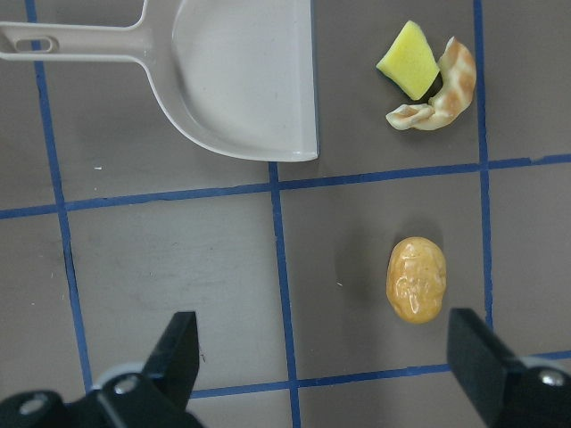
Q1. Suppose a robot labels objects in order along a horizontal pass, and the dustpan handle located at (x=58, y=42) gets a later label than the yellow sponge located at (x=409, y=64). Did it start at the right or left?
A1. Right.

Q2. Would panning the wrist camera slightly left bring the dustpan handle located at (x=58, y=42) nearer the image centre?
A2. Yes.

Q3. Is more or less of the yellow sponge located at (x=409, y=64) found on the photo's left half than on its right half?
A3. Less.

